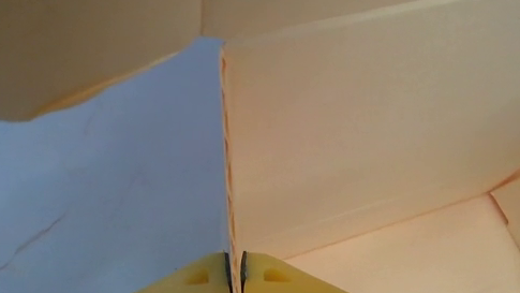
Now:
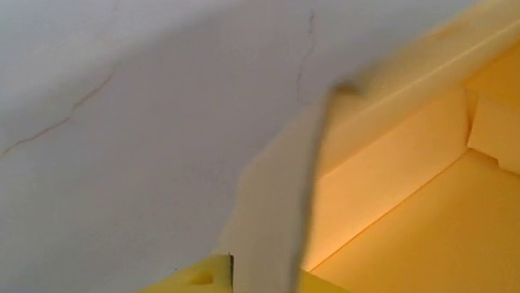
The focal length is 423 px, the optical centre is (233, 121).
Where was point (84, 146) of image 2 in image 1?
out of view
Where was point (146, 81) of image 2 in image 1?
[102, 223]
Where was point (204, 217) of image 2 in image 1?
out of view
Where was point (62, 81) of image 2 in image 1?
[12, 215]
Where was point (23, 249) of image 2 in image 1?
out of view
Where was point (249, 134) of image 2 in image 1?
out of view
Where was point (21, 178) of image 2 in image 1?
out of view
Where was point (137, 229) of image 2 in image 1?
out of view
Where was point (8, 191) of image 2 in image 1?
out of view
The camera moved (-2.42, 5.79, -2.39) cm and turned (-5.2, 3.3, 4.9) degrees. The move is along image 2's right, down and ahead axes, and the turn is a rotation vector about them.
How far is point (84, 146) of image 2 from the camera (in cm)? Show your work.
Same point in image 1: out of view, so can't triangulate
Depth by eye ≈ 20.7 cm
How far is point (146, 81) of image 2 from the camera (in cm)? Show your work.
Same point in image 1: (102, 223)
Lens distortion: small
Corrected for the turn = (102, 223) rotated by (5.2, -3.3, -4.9) degrees = (85, 196)
Parallax in y = 196 - 81 = 115 px
Pixels from centre = 196 - 121 = 75 px
Depth = (focal length · move down - pixels from centre · move ahead) / parallax = (423 · 5.79 - 75 · (-2.39)) / 115 = (2449.17 - (-179.25)) / 115 = 2628.42 / 115 = 22.9 cm
